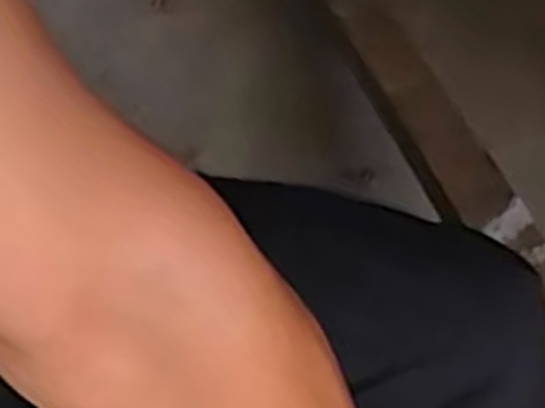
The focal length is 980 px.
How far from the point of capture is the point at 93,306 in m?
0.267

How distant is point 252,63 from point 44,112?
2.007ft

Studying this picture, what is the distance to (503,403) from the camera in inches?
16.09

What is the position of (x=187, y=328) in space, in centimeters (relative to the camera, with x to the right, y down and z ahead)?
(-2.3, 3.5, 27.9)

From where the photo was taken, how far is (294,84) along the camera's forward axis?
0.811 m

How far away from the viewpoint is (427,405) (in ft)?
1.308

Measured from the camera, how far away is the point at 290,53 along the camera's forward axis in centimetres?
81.5

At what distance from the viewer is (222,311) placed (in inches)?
11.06

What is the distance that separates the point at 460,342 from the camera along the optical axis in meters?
0.398

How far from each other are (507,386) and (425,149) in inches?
10.79

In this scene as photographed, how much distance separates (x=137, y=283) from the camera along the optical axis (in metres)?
0.268

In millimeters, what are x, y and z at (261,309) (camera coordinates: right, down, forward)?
(-3, 31, 287)

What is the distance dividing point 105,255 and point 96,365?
34 mm

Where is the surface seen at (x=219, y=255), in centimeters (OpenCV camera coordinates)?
(-1.4, 1.5, 27.8)

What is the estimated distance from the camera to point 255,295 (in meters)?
0.285
